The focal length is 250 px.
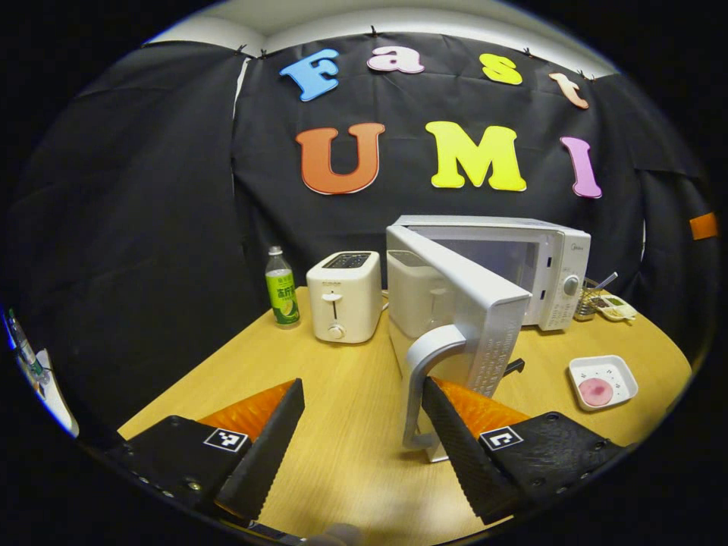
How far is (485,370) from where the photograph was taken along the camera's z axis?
0.116 m

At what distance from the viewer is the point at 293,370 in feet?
1.191

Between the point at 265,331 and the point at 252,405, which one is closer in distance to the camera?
the point at 252,405

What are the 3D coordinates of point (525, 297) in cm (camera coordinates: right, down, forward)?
(8.2, 1.4, 10.3)

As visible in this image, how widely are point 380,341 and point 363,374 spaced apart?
10.5cm

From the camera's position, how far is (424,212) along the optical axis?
0.717 metres

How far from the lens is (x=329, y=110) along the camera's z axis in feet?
2.179

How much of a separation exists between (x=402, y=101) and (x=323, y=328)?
83.9cm

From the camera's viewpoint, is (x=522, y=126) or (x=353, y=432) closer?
(x=353, y=432)

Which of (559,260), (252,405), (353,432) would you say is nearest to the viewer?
(252,405)

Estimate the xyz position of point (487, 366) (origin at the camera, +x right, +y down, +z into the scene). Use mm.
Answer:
(70, 60, 116)

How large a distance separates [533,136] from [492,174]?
11.06 inches

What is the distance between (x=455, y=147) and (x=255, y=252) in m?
0.795

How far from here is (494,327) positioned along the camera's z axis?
107mm

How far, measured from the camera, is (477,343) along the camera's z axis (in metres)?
0.111

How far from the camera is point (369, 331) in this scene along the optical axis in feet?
1.478

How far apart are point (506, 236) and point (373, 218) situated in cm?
44.8

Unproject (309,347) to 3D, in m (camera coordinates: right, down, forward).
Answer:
(-0.104, 0.162, 0.435)

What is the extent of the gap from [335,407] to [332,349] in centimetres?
15.6

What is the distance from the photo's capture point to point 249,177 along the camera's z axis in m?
0.700

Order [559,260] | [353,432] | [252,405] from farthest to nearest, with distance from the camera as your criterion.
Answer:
[559,260]
[353,432]
[252,405]

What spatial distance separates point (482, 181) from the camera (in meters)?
0.664

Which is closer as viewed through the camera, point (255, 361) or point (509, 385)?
point (509, 385)
